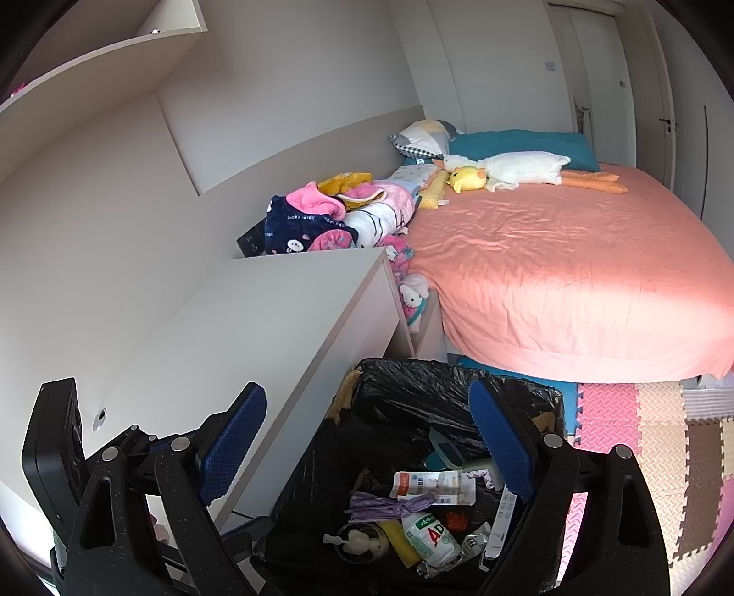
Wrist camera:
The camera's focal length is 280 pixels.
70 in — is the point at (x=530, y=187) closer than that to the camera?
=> yes
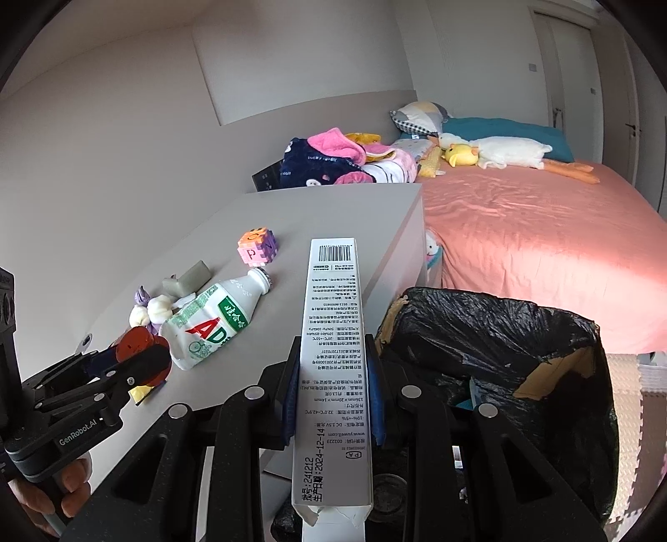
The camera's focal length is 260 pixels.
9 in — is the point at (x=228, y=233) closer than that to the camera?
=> no
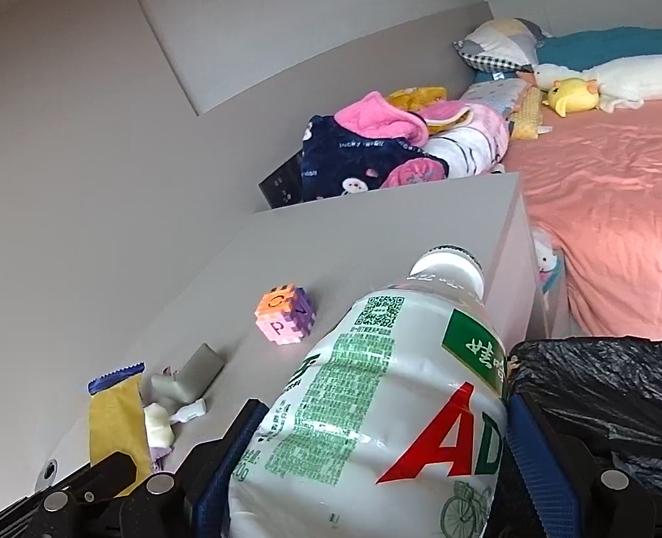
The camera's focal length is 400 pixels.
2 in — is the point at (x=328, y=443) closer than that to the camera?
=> no
